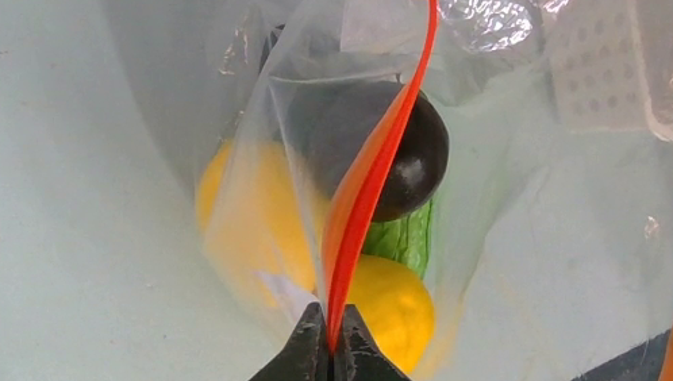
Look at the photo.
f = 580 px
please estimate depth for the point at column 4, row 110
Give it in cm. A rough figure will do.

About 30 centimeters

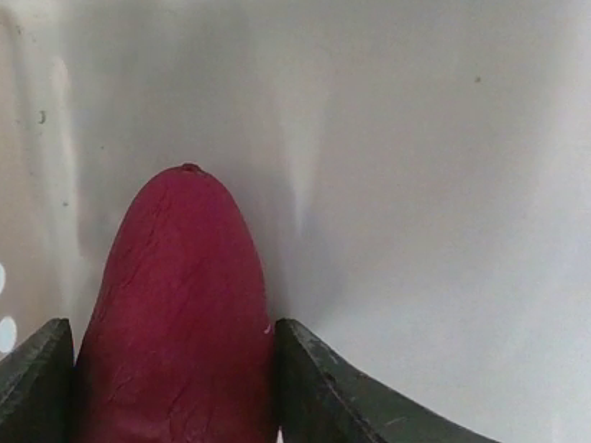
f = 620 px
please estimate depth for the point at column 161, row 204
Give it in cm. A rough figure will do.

About 13 centimeters

